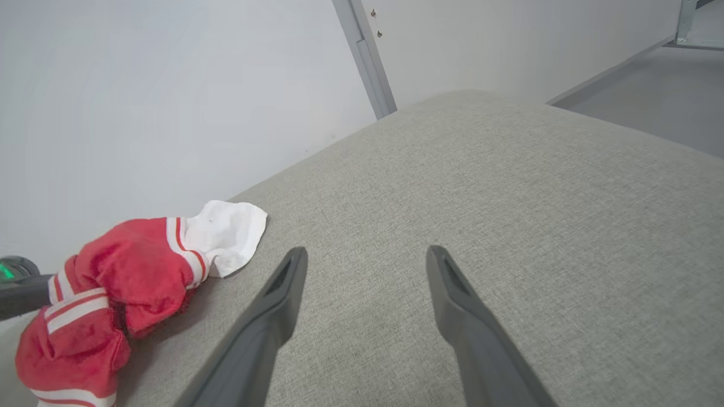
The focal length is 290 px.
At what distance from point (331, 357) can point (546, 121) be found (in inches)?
11.50

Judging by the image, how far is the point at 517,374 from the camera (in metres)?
0.063

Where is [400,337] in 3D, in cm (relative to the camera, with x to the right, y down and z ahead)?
(2.4, 8.3, 18.2)

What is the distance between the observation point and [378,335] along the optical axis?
0.616ft

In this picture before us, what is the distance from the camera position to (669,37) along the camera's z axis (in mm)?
896

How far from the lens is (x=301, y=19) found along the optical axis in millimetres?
513

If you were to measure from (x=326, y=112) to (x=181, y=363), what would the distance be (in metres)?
0.488

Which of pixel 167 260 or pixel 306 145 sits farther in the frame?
pixel 306 145

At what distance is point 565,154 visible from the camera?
24.5 cm

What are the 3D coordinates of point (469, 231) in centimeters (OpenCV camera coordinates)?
(8.0, 2.1, 21.7)

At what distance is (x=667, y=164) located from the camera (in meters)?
0.203

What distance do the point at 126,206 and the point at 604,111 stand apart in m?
1.210

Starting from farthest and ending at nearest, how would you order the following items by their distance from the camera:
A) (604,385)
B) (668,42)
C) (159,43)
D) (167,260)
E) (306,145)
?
(668,42) > (306,145) > (159,43) > (167,260) > (604,385)

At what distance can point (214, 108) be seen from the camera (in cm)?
52.4

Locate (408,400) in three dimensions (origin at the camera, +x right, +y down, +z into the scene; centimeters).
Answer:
(2.6, 10.8, 15.8)

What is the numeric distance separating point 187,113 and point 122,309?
0.399 m

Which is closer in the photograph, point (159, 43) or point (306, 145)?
point (159, 43)

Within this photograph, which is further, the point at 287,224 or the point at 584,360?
the point at 287,224

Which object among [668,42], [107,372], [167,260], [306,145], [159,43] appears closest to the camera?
[107,372]

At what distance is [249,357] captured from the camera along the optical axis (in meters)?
0.066

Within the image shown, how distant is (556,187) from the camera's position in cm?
22.1

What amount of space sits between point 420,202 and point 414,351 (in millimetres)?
124

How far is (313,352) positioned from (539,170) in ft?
0.736
